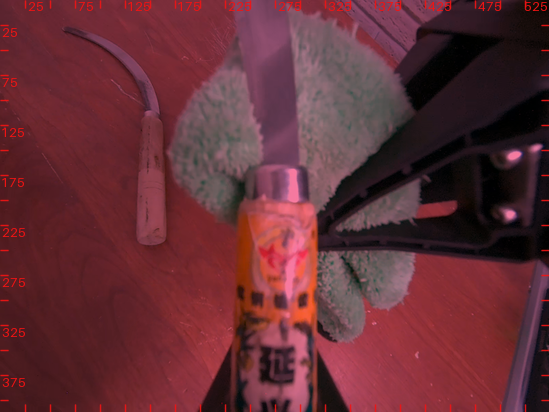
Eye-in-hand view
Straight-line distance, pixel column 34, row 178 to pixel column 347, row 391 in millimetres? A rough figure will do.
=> Roughly 338 millimetres.
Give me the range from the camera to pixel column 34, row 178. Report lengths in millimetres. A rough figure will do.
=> Roughly 208 millimetres.
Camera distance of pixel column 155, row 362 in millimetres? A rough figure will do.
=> Roughly 179 millimetres.
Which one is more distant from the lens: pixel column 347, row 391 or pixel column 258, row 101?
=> Pixel column 347, row 391.
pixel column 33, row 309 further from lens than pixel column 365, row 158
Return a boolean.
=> True
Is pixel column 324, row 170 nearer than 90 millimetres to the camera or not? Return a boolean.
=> True
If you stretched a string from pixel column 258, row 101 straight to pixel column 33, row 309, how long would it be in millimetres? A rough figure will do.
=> Roughly 231 millimetres.
